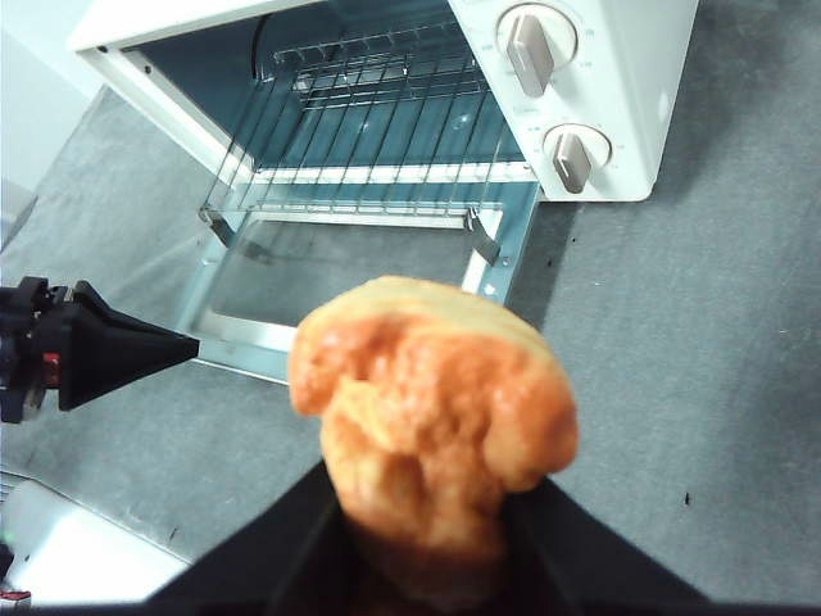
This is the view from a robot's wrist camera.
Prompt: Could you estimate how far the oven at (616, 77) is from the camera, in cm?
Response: About 26.5 centimeters.

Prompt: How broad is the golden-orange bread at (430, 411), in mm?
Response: About 39 millimeters.

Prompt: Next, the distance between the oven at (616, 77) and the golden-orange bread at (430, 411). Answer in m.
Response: About 0.235 meters.

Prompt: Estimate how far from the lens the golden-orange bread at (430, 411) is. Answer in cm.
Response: About 8.2 centimeters.

